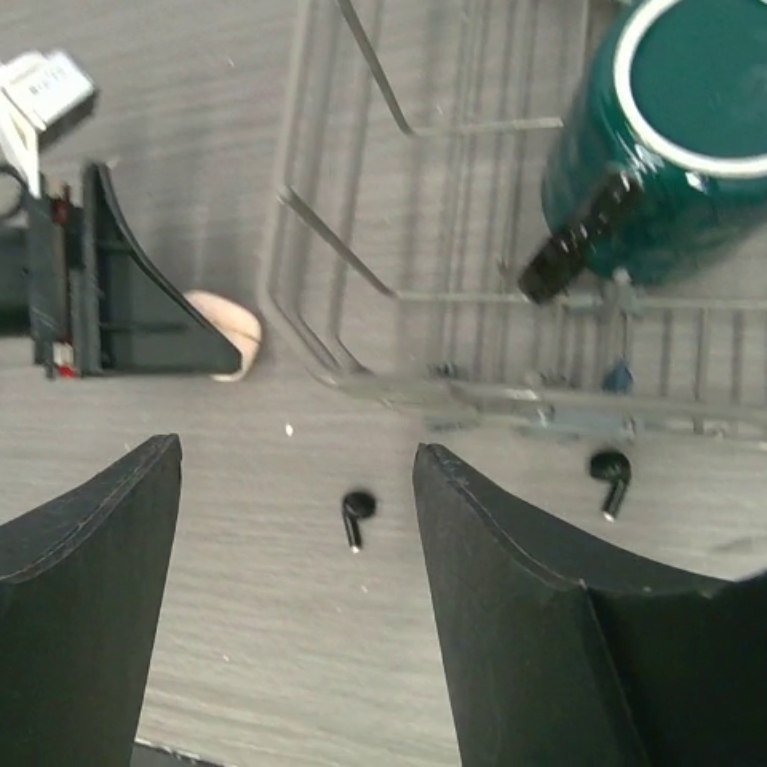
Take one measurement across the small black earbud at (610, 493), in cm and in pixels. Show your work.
Actual span ~ 3.3 cm
Opposite edges: (610, 449), (610, 520)
Span in the image = 520 - 449 = 71 px
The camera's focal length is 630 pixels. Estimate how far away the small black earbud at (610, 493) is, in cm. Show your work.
Distance = focal length * actual span / span in the image = 630 * 3.3 / 71 = 29.3 cm
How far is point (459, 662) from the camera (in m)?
0.108
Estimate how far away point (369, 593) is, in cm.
33.1
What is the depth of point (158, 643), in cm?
37.3
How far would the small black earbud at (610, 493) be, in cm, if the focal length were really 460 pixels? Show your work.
Distance = focal length * actual span / span in the image = 460 * 3.3 / 71 = 21.4 cm
